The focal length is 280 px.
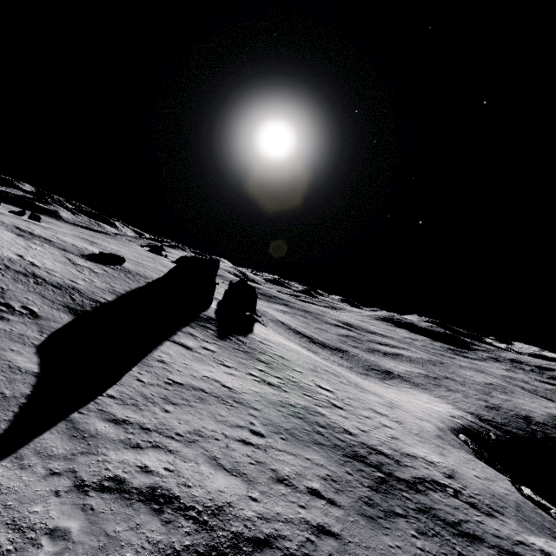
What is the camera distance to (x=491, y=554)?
10609 millimetres

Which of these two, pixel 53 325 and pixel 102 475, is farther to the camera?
pixel 53 325

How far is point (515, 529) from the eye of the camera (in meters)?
12.9

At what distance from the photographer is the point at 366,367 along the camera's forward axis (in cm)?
7219

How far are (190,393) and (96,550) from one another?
7739mm

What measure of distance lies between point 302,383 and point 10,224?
3916 centimetres

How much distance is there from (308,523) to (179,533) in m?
4.12

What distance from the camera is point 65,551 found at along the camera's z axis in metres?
5.77

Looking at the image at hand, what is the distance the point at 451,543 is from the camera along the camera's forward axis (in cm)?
1037

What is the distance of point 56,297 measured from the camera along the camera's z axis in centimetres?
1819

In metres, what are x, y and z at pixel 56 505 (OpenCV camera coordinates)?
(-5.24, 5.39, 6.59)

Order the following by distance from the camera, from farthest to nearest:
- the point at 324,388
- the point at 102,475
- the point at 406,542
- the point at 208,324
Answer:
1. the point at 208,324
2. the point at 324,388
3. the point at 406,542
4. the point at 102,475

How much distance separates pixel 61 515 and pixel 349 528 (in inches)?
329

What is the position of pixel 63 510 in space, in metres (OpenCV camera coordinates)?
(-5.03, 5.46, 6.53)

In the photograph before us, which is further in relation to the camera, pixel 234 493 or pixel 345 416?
pixel 345 416

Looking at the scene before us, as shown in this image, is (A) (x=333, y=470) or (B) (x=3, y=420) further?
(A) (x=333, y=470)

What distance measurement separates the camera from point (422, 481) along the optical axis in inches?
546

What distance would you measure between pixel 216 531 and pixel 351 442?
31.8 feet

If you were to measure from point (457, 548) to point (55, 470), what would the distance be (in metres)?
13.7

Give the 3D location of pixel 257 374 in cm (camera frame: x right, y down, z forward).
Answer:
(-143, 681, 1953)

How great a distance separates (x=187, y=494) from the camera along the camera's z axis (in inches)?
320

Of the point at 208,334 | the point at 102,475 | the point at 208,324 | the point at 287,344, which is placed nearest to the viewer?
the point at 102,475

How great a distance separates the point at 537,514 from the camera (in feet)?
51.2
